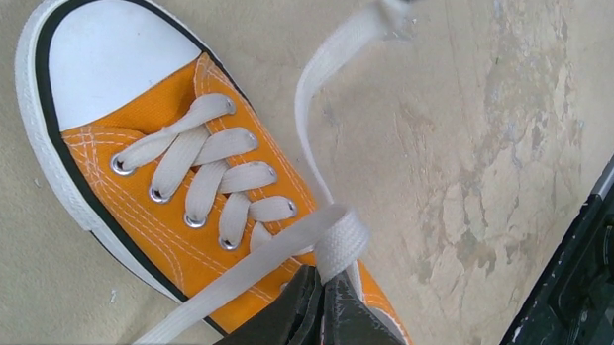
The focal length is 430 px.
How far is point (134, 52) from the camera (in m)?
0.159
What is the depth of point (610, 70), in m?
0.442
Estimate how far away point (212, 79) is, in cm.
17.7
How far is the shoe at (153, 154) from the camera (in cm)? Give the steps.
True size: about 8.5 cm
Edge pixels: (70, 213), (242, 93)
Size in the image = sqrt((242 - 70)^2 + (213 - 93)^2) = 210 px
Depth = focal length * true size / size in the image = 430 * 8.5 / 210 = 17.4 cm
